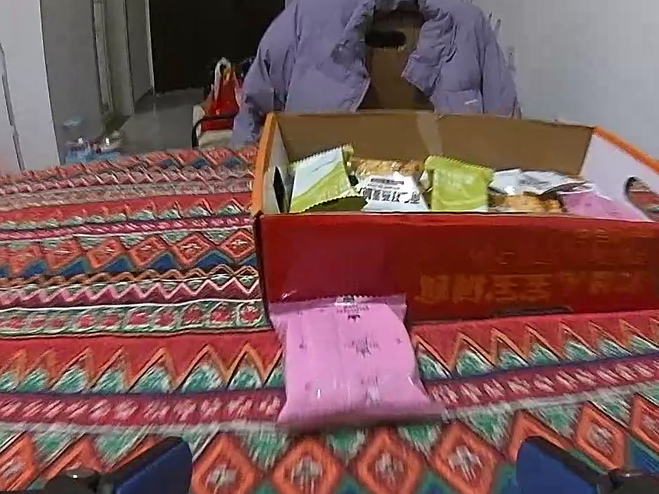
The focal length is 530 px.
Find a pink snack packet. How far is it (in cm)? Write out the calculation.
Pixel: (350, 363)
Opposite edges: (282, 366), (415, 355)
Apparent size = √((415 − 282)² + (366 − 355)²) = 133 px
Actual size ≈ 6.3 cm
Distance = focal length × actual size ÷ apparent size = 530 × 6.3 ÷ 133 = 25.1 cm
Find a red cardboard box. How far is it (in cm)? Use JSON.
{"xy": [502, 266], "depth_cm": 29.1}
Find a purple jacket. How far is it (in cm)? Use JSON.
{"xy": [328, 57], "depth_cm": 104.9}
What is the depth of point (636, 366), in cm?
27.9
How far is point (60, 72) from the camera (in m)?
2.251
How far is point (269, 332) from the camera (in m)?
0.296
